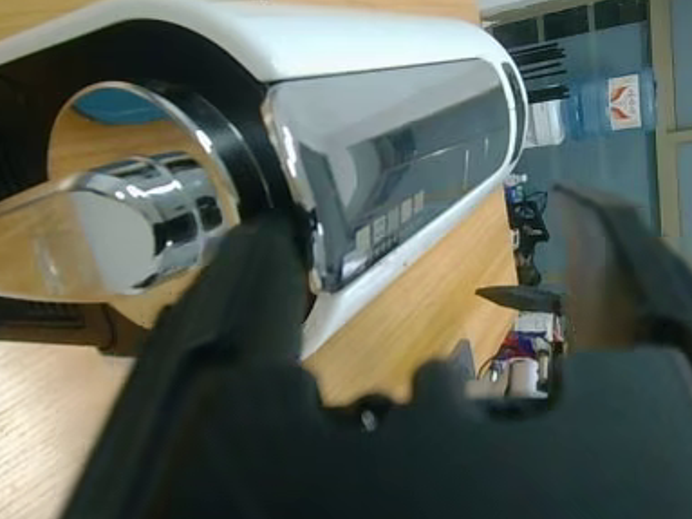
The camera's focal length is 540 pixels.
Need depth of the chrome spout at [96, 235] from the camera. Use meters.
It's 0.120 m away.
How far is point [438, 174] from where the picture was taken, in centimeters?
It's roughly 17.5 cm from the lens.
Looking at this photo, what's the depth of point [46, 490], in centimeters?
About 28.7 cm from the camera.
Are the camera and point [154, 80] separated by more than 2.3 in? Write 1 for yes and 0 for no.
1
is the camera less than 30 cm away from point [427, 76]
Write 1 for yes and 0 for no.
1
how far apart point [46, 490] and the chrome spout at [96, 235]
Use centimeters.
I get 22.5 cm.
